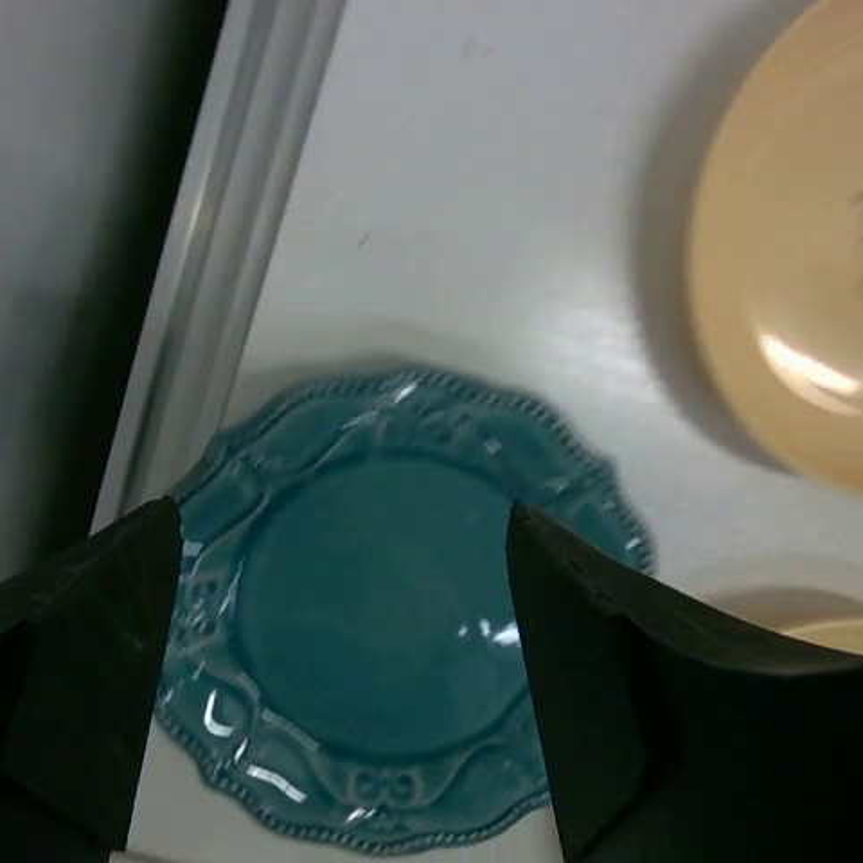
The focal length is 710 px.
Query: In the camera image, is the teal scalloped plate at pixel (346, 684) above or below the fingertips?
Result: below
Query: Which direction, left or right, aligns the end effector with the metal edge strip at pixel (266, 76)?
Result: left
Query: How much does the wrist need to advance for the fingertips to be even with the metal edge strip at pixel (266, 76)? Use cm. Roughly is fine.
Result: 19 cm
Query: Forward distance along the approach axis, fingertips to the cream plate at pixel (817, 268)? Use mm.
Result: 136 mm
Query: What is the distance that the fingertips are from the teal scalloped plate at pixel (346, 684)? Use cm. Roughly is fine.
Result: 17 cm
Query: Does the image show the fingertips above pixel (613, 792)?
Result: yes
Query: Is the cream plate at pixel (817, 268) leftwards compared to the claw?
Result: no
